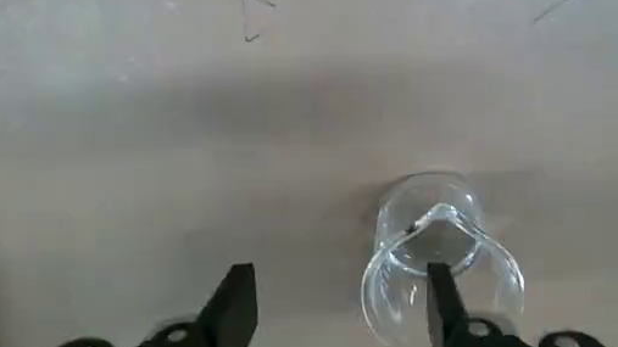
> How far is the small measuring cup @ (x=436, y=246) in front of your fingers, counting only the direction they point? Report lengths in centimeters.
around 4.5 centimeters
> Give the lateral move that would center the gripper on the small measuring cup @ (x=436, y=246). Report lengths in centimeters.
3.7 centimeters to the right
